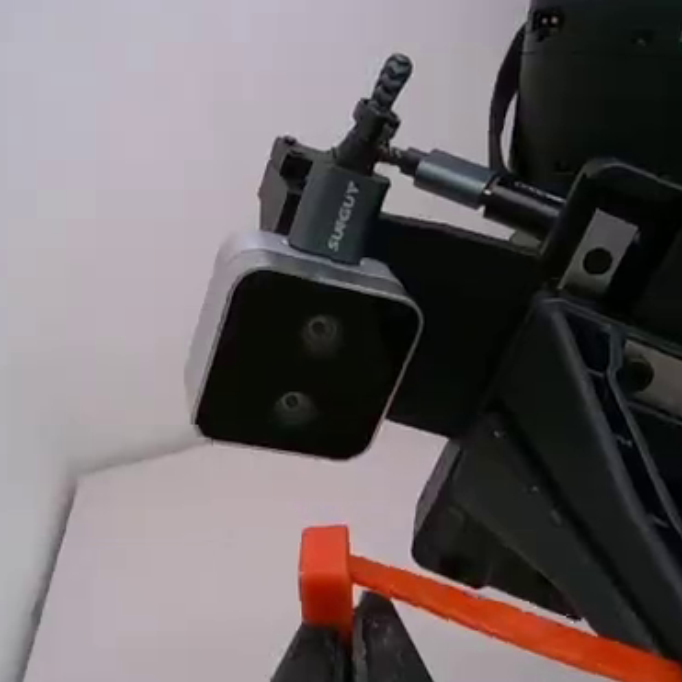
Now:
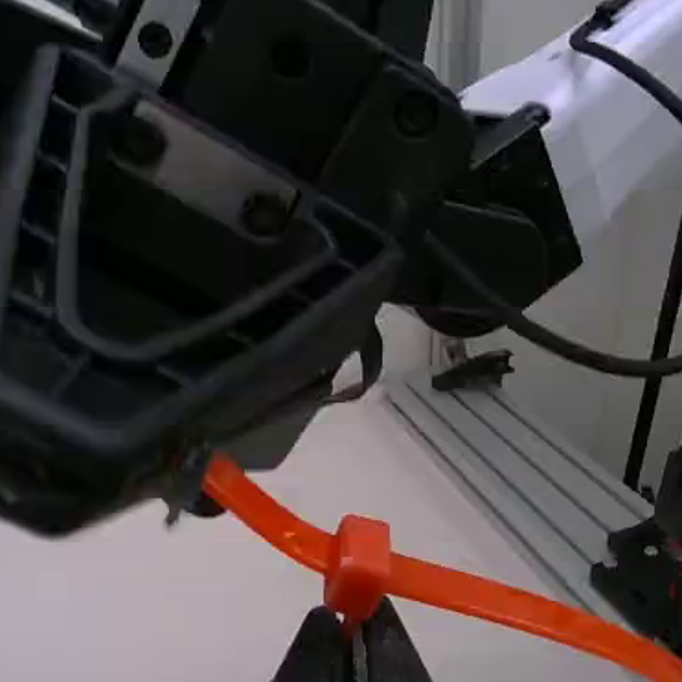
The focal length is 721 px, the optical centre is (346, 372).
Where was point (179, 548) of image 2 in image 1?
[404, 525]
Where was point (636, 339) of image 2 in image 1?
out of view
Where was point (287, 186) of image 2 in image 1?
moved
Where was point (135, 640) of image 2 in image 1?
hidden
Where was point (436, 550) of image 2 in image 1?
hidden
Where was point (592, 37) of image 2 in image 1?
moved
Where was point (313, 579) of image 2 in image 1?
hidden
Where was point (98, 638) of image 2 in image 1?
hidden
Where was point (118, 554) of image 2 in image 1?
[353, 530]
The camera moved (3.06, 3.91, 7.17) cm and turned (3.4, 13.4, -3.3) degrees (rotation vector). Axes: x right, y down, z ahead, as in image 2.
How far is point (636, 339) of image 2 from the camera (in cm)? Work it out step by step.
Same point in image 1: out of view, so can't triangulate
Depth by eye ≈ 106.8 cm
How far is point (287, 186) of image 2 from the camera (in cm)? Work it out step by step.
Same point in image 1: it moved, so can't triangulate
Depth by eye ≈ 12.0 cm
